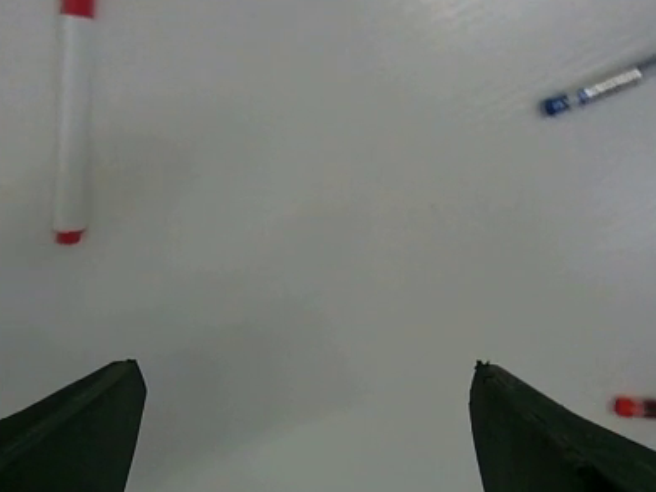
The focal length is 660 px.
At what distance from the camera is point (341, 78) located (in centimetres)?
27.4

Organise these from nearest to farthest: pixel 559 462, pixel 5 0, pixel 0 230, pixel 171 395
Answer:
pixel 559 462 < pixel 5 0 < pixel 0 230 < pixel 171 395

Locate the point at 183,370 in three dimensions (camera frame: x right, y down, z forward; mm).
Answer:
(-68, 59, 306)

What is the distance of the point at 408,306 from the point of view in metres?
0.299

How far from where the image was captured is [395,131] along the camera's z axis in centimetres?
27.9

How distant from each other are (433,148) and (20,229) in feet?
0.598

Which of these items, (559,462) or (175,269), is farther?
(175,269)

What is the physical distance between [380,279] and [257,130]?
84 mm

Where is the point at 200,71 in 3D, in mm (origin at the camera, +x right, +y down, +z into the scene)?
(-52, -70, 273)

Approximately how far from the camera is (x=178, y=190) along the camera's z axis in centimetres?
28.5

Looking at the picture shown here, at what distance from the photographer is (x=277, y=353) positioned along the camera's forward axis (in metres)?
0.304

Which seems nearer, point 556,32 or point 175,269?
point 556,32

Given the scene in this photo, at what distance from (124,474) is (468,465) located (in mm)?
224

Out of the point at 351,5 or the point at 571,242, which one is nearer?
the point at 351,5

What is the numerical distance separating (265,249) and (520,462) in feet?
0.646

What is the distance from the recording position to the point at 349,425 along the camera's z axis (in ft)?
1.031

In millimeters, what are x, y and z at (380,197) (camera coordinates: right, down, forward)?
(22, -21, 286)

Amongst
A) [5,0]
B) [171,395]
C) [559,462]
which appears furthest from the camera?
[171,395]

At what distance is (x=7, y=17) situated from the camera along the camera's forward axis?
0.267m

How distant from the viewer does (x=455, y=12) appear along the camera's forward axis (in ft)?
0.877

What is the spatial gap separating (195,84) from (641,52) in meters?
0.182

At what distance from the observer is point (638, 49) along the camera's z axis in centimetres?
27.1

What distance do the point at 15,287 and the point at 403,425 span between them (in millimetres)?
191
